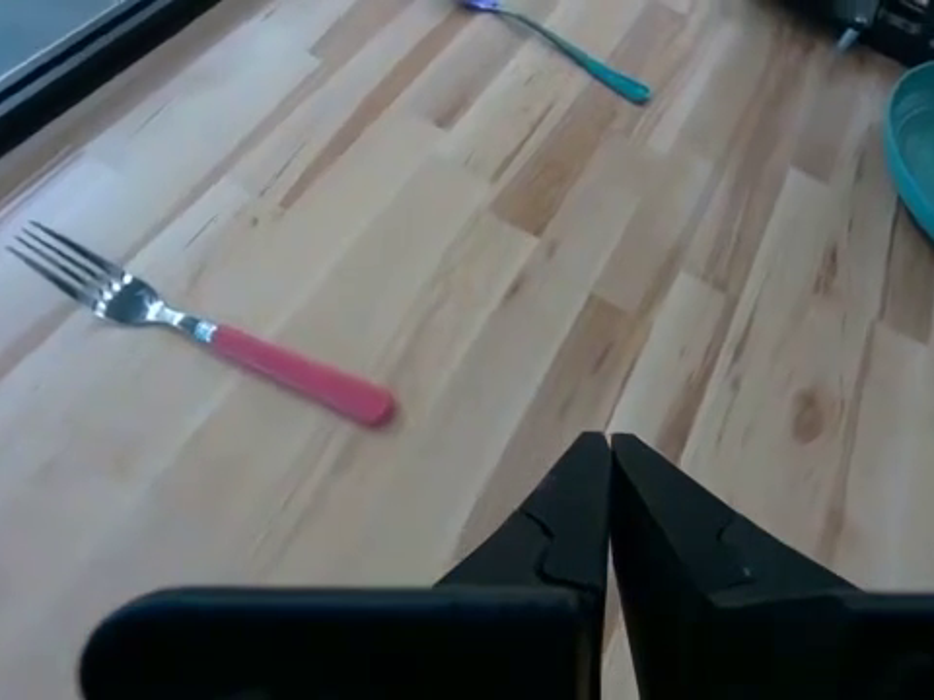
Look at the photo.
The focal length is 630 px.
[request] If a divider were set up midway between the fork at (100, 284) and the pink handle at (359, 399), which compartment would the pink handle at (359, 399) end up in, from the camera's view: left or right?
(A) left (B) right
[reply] (B)
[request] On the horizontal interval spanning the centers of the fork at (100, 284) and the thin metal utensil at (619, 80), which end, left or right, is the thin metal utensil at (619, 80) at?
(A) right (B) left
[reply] (A)
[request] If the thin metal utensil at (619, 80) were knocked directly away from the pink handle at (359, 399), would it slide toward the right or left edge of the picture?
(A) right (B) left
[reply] (A)
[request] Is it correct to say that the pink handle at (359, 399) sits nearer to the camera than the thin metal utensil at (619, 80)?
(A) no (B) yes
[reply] (B)
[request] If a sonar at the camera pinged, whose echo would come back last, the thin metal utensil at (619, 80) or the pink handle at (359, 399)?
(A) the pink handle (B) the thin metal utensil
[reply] (B)
